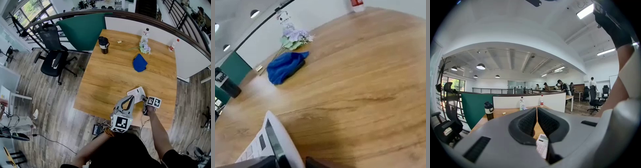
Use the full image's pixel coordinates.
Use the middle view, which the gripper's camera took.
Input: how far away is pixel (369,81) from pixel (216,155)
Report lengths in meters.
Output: ~0.433 m
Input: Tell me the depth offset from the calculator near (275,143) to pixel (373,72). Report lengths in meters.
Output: ~0.080 m
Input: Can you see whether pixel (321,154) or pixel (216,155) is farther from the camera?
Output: pixel (216,155)
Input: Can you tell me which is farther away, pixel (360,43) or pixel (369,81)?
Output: pixel (360,43)
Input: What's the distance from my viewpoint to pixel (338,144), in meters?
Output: ~0.109 m
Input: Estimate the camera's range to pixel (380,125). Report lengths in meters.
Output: ~0.109 m
